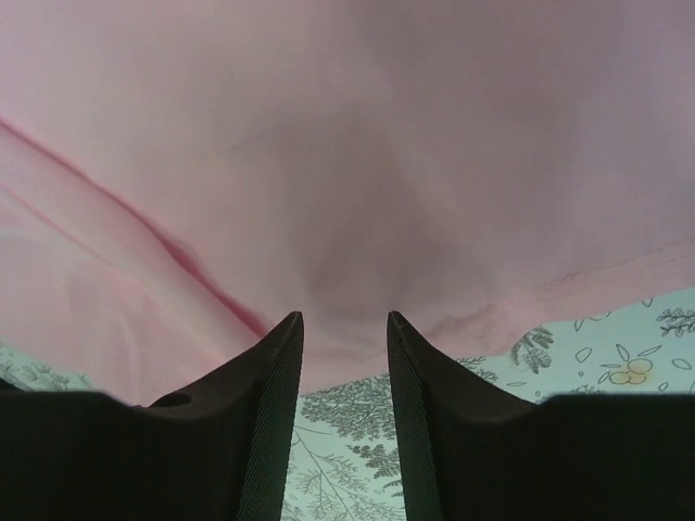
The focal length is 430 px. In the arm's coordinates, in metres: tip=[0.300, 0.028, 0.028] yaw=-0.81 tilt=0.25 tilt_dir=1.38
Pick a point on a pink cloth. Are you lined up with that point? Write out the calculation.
Pink cloth: pixel (471, 167)
Spot straight below the gripper: (352, 281)
Offset right in the image ≈ 0.036 m
Offset up in the image ≈ 0.051 m
Image right, in the arm's axes = (cos(yaw), sin(yaw)) = (cos(-0.81), sin(-0.81)) = (0.689, -0.724)
Image up, in the arm's axes = (-sin(yaw), cos(yaw)) = (0.724, 0.689)
Move = offset right × image right + offset up × image up = 0.036 × (0.689, -0.724) + 0.051 × (0.724, 0.689) = (0.062, 0.009) m
Goal = tip + move = (0.300, 0.028) + (0.062, 0.009) = (0.362, 0.037) m
Distance to move = √(0.062² + 0.009²) = 0.063 m
Lined up (within 0.02 m)? 0.063 ≥ 0.02, so no
